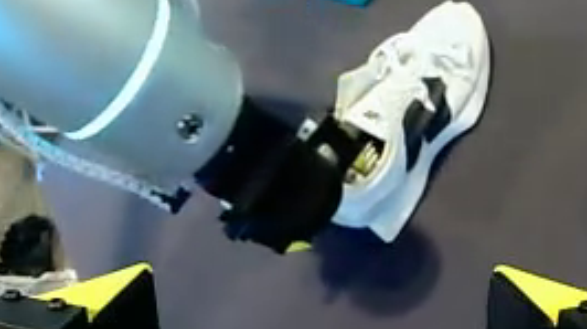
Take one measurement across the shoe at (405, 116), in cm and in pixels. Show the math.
Real span ≈ 13.2 cm
Endpoints: (344, 73), (447, 145)
Span in pixels = √((447 - 344)² + (145 - 73)²) = 126 px
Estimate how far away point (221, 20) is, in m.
0.86
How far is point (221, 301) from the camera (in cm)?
53.3
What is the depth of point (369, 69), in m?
0.47
